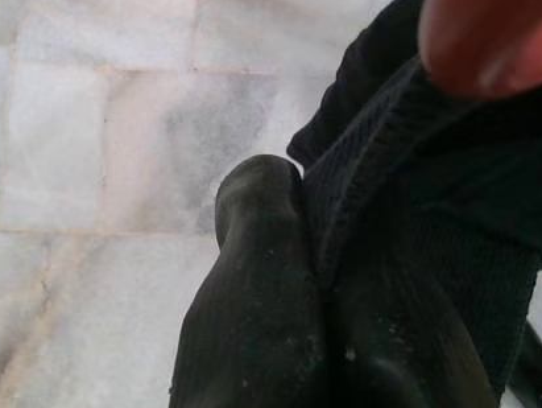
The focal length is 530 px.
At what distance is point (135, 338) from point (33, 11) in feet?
1.72

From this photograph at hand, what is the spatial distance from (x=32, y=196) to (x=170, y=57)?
0.921 ft

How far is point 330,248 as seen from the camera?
0.220ft

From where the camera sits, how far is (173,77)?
780 millimetres

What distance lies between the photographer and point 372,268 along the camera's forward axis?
6.4 centimetres

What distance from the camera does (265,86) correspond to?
781 mm

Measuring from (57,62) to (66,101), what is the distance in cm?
6.8

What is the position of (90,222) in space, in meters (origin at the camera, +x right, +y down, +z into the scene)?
(-0.243, 0.025, 0.719)

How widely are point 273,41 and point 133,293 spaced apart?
0.42 m

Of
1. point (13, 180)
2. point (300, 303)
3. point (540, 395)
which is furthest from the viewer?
point (13, 180)

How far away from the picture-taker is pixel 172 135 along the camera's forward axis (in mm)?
755

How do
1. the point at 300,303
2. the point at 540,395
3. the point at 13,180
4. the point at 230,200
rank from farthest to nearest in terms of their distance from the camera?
1. the point at 13,180
2. the point at 540,395
3. the point at 230,200
4. the point at 300,303

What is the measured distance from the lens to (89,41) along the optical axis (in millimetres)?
794

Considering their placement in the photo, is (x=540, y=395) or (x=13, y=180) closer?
(x=540, y=395)

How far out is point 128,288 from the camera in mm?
701

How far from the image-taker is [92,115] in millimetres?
761

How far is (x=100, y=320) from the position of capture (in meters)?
0.69

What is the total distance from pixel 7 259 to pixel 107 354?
0.606 feet

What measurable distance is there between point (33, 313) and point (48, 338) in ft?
0.12

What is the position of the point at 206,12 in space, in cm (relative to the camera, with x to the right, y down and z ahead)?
(-10.0, -29.8, 81.3)

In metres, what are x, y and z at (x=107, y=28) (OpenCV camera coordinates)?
(-0.251, -0.270, 0.801)

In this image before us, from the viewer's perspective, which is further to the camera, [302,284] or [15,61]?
[15,61]

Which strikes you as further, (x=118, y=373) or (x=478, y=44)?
(x=118, y=373)
